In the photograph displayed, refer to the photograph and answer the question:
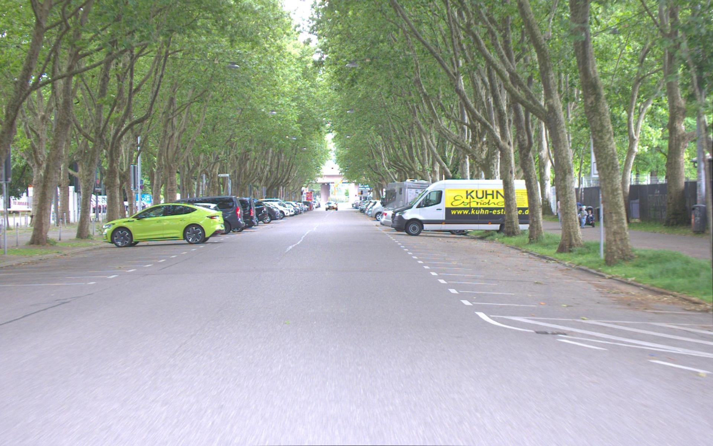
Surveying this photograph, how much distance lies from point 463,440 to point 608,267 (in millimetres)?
25132

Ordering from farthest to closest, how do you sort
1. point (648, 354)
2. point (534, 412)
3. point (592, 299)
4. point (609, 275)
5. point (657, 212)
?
point (657, 212), point (609, 275), point (592, 299), point (648, 354), point (534, 412)

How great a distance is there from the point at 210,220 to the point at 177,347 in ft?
115

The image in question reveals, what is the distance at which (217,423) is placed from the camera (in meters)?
9.10

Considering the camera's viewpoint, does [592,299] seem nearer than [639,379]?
No

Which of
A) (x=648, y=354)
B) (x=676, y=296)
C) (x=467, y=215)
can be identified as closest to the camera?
(x=648, y=354)

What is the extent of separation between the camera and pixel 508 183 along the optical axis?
2296 inches

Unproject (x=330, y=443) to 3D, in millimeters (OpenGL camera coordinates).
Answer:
(-152, -1432, -8142)

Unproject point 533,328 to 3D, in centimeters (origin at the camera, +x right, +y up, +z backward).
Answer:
(233, -142, -1655)

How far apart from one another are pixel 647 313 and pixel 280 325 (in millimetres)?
6990

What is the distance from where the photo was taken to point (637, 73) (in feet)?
243

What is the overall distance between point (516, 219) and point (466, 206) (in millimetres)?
4336

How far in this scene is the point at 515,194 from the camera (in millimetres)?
54326

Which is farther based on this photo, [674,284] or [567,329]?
[674,284]

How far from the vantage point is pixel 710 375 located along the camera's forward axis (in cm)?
1208

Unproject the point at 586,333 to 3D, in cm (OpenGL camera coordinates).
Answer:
(295, -145, -1616)

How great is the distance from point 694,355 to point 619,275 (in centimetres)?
1659

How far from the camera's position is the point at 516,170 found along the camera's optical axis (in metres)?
54.3

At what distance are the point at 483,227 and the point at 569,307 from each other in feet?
124

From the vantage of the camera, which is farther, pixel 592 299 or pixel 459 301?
pixel 592 299

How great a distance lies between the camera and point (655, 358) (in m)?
13.6

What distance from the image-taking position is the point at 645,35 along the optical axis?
2862 inches

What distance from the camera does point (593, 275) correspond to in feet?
101
